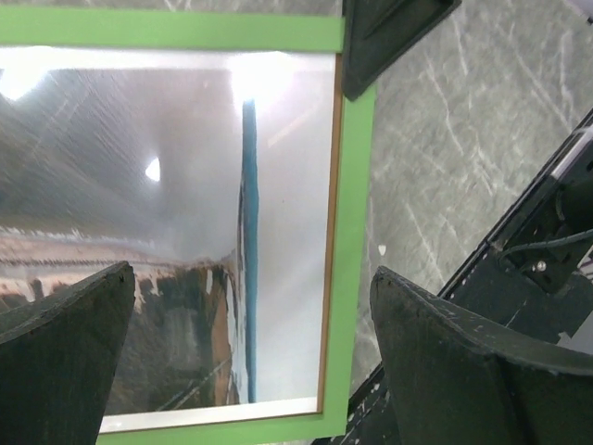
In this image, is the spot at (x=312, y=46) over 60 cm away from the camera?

No.

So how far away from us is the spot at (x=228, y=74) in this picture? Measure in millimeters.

Around 258 mm.

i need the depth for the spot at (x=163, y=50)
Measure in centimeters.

Around 24.7 cm.

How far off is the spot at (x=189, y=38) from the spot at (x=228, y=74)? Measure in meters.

Around 0.032 m.

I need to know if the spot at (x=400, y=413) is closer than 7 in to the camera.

Yes.

